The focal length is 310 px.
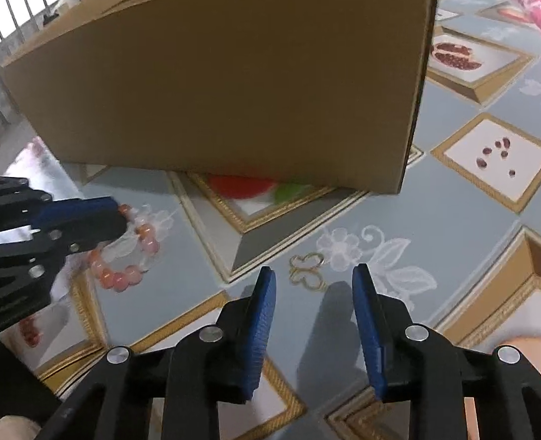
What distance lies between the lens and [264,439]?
0.290 ft

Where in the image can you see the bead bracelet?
(131,271)

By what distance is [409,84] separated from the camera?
0.08 m

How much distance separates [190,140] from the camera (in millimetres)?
140

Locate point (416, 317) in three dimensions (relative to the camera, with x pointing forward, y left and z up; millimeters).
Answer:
(101, -53, -37)

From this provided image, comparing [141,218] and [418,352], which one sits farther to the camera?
[141,218]

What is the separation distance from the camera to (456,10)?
0.788ft

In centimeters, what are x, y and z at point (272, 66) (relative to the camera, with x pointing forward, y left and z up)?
(9.2, 0.0, 5.0)

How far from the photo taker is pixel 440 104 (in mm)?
161

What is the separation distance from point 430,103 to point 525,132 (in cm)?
6.5

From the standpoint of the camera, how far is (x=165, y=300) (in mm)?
128

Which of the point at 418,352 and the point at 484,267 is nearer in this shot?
the point at 418,352

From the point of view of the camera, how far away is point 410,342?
7.1 centimetres

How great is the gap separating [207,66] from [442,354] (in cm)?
11.6

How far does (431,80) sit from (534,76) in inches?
3.59

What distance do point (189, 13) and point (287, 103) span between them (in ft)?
0.16

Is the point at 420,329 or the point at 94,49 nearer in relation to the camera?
the point at 420,329

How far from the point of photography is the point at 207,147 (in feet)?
0.46
